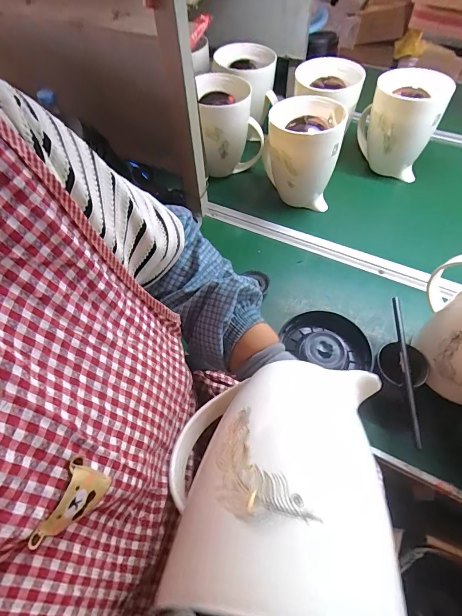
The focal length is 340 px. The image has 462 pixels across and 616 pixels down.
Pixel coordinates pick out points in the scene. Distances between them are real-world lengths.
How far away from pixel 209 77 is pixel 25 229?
644 mm

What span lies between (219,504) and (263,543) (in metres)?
0.035

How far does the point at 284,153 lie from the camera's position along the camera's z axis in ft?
2.206

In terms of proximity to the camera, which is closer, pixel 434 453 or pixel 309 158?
pixel 434 453

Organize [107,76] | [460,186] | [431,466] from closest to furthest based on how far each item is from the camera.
[431,466]
[107,76]
[460,186]

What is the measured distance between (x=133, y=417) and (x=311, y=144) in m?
0.582

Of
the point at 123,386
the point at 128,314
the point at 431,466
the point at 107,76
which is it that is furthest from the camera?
the point at 107,76

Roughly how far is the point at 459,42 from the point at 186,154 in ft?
4.727

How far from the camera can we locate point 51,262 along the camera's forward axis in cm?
21.7

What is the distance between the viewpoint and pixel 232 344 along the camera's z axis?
14.40 inches

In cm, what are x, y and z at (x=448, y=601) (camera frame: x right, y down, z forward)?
(32.3, 43.6, 50.8)

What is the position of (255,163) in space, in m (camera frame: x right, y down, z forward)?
(0.057, -0.339, 0.802)

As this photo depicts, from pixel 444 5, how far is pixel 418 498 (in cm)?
149.2

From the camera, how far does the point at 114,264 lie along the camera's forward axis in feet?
0.873

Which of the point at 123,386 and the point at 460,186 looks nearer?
the point at 123,386

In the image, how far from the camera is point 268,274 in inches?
26.92

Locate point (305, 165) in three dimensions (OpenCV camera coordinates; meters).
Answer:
(0.148, -0.283, 0.677)

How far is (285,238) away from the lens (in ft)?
2.367

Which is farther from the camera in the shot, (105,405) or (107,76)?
(107,76)

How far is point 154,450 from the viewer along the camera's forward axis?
10.90 inches

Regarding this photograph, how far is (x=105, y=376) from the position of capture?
0.241 metres

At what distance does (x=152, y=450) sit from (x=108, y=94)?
2.307 feet

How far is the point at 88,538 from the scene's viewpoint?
0.725ft
